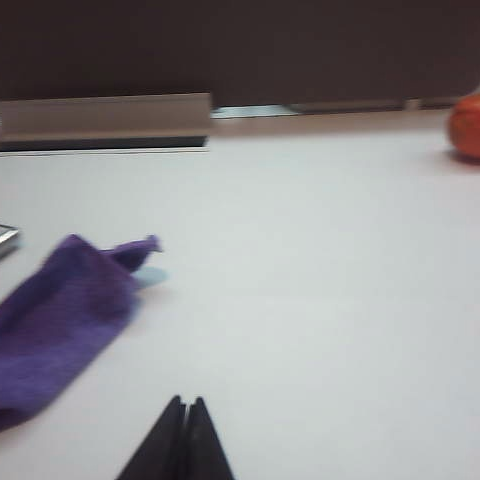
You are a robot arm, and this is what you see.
Question: How far in the gripper's pointing direction does the purple rag at pixel column 7, row 341 lie beyond the fingertips?
[A] 440 millimeters [B] 736 millimeters [C] 157 millimeters [D] 263 millimeters
Answer: [C] 157 millimeters

Question: Which direction and how far sideways to align the fingertips with the purple rag at pixel column 7, row 341?
[A] right by 143 millimeters [B] left by 143 millimeters
Answer: [B] left by 143 millimeters

